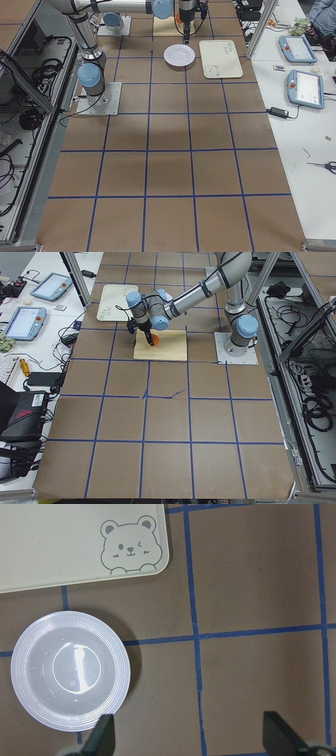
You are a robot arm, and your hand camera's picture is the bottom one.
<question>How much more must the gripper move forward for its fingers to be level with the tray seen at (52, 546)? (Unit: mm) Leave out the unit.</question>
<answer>326</answer>
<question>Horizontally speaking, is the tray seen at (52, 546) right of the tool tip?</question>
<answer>No</answer>
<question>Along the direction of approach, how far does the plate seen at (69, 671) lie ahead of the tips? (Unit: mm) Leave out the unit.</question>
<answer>313</answer>
